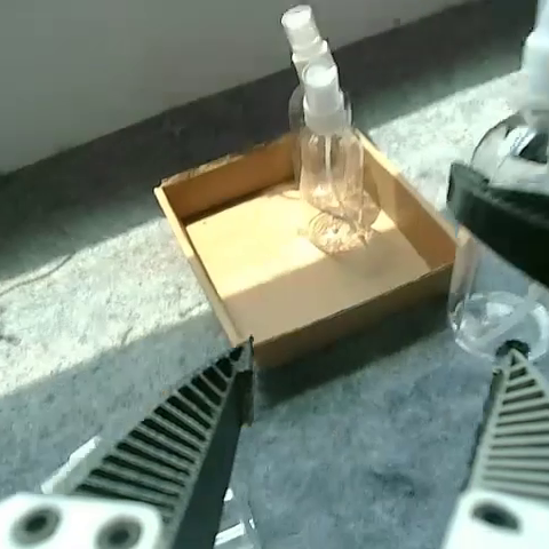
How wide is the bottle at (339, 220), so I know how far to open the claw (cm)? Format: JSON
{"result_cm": 3.8}
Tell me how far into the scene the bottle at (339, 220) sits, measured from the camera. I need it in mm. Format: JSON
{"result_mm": 377}
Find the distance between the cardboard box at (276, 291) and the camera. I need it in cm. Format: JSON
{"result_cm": 34.8}
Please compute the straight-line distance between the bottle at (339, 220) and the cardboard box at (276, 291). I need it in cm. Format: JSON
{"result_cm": 7.5}
